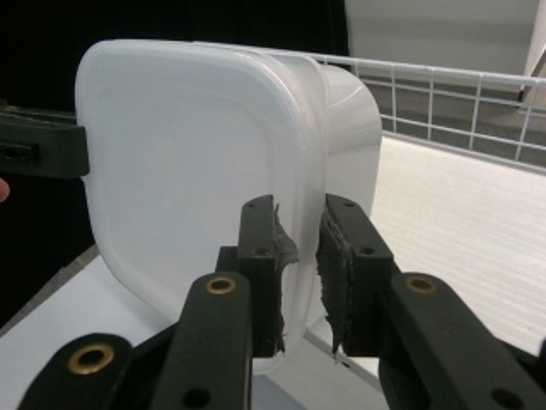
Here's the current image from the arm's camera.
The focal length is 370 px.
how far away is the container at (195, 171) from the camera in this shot 14.5 cm
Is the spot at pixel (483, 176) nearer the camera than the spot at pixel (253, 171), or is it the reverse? The spot at pixel (253, 171)
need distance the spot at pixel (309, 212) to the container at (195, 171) 6.0 cm
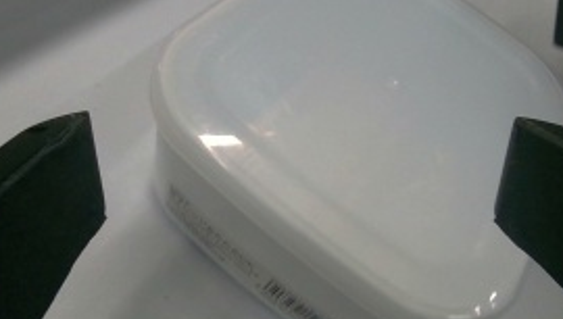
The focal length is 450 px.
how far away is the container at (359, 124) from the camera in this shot 12.9 cm
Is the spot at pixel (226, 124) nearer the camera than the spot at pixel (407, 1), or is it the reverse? The spot at pixel (226, 124)
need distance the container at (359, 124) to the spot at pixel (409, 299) 4.9 cm
